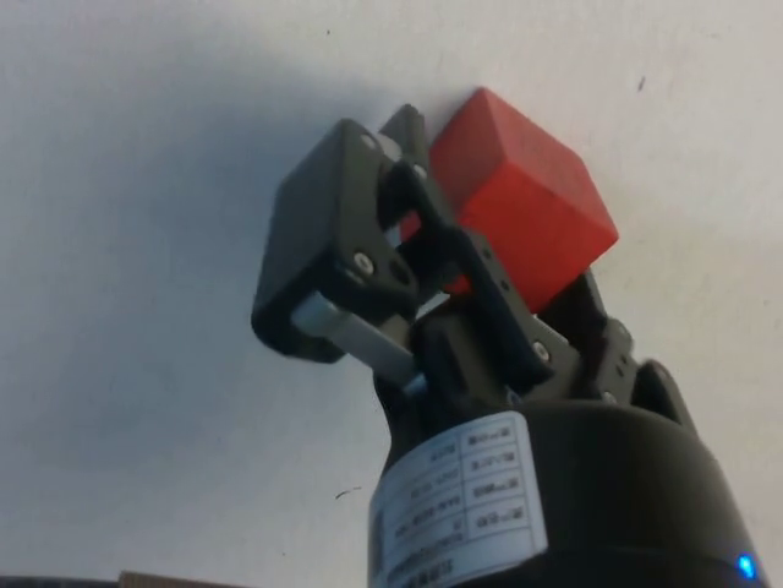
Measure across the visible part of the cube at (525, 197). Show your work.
Real span ≈ 6.9 cm
Edge pixels: (456, 113), (585, 270)
Span in the image = √((585 - 456)² + (270 - 113)²) = 203 px
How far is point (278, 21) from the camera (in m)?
0.24
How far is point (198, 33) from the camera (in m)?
0.24
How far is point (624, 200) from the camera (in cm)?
28.6
